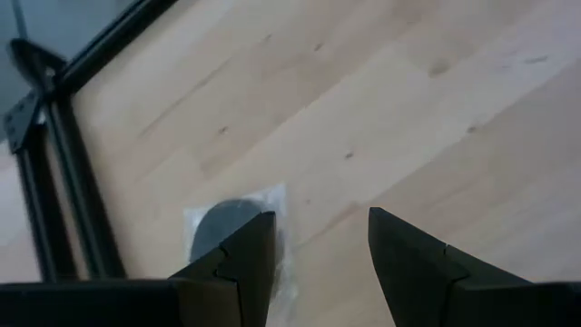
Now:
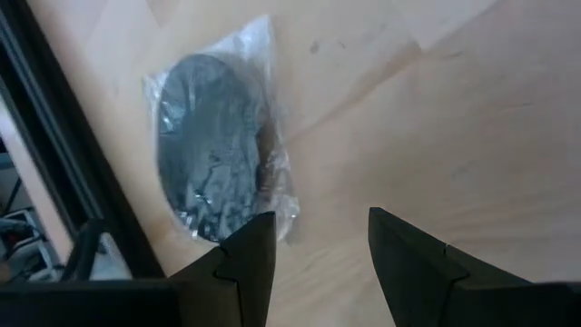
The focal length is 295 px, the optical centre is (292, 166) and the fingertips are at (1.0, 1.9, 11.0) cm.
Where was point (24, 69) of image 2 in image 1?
[77, 200]
